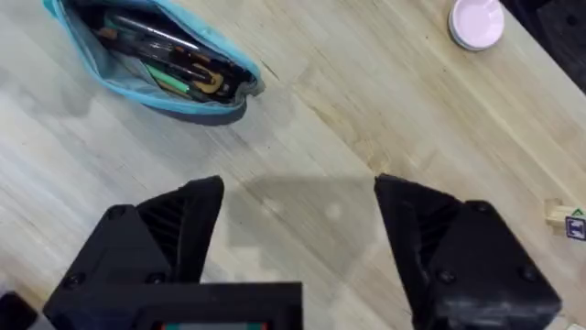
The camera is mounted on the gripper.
depth of the spot at (x=552, y=215) relative to the spot at (x=16, y=115), how much more
(Unit: inches) Answer in JSON.
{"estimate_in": 3.1}
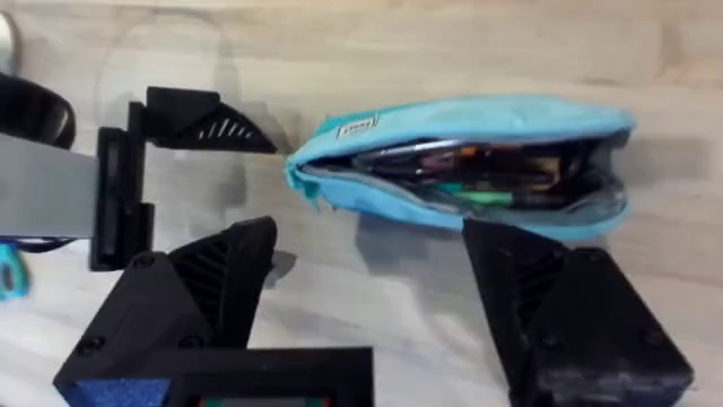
depth of the spot at (x=18, y=309) relative to the spot at (x=484, y=330), how much more
(Unit: inches) Answer in JSON.
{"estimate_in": 6.7}
